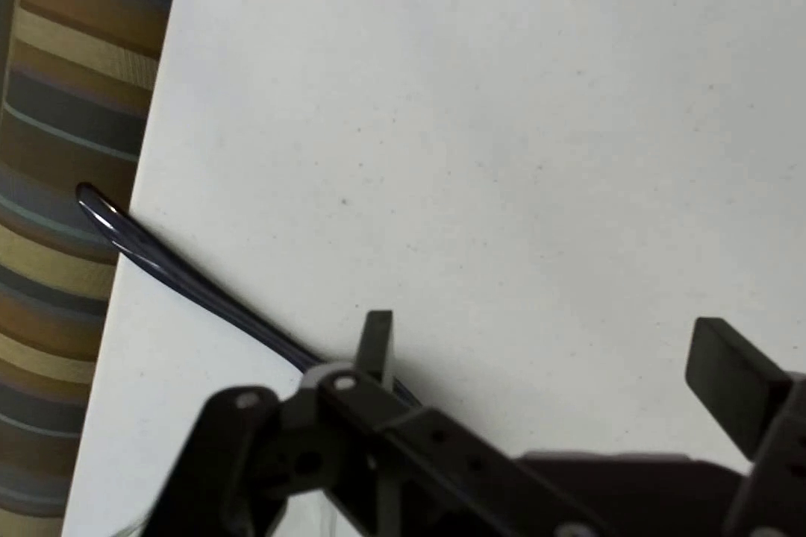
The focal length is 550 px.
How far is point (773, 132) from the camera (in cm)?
21.2
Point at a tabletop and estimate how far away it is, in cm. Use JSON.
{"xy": [526, 186], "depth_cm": 23.4}
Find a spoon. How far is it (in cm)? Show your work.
Pixel: (216, 298)
Edges: (76, 196), (306, 370)
Span in pixels = sqrt((306 - 76)^2 + (370 - 196)^2) = 288 px
Real span ≈ 14.7 cm
Distance from the camera = focal length * real span / span in pixels = 550 * 14.7 / 288 = 28.1 cm
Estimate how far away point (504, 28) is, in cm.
22.3
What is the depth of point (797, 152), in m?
0.212
